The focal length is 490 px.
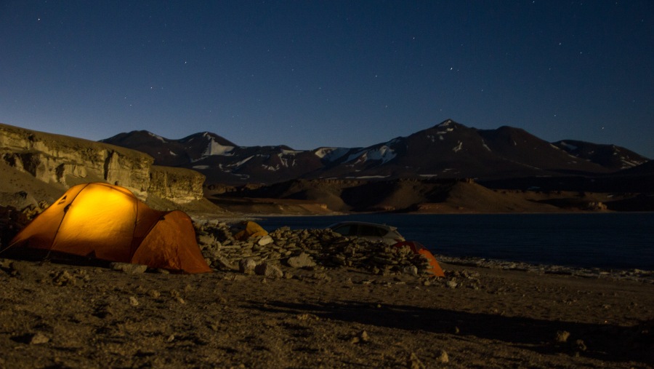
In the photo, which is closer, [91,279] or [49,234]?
[91,279]

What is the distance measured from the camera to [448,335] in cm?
797

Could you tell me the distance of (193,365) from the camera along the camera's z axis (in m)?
5.21

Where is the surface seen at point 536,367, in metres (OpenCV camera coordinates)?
(2.65, 2.31, 6.21)

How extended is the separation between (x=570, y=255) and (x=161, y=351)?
116 feet

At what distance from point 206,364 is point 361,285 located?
8549 mm

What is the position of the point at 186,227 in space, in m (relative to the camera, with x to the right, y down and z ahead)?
(-4.09, 1.25, 14.30)

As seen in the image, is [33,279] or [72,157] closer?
[33,279]

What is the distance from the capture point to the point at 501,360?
6.46 metres

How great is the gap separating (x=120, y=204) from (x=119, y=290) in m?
4.73

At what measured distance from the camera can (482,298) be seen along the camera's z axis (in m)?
12.8

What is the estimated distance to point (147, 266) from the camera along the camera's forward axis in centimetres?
1313

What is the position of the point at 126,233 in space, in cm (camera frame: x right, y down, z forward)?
(-554, 135, 1360)

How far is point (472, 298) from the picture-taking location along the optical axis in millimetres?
12562

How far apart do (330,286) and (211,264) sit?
4022mm

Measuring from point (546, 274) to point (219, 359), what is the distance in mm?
22909

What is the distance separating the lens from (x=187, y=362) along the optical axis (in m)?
5.34

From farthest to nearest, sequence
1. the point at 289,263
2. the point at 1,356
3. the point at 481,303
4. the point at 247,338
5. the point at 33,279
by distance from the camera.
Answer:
the point at 289,263 > the point at 481,303 > the point at 33,279 > the point at 247,338 > the point at 1,356

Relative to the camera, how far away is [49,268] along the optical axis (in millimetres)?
12078

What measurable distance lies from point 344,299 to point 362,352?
482cm

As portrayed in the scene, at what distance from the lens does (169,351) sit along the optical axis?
5.67 meters

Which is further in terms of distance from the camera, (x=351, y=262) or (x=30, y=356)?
(x=351, y=262)

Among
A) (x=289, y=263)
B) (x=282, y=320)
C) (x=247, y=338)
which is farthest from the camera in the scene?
(x=289, y=263)
